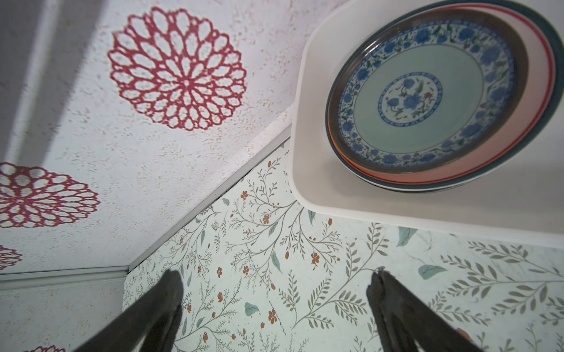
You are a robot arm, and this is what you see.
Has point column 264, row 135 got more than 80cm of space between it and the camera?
No.
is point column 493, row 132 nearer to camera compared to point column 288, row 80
Yes.
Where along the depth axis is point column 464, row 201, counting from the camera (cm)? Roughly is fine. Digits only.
19
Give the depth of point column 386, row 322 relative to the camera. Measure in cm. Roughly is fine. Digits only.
9
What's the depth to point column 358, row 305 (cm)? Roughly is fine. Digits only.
23
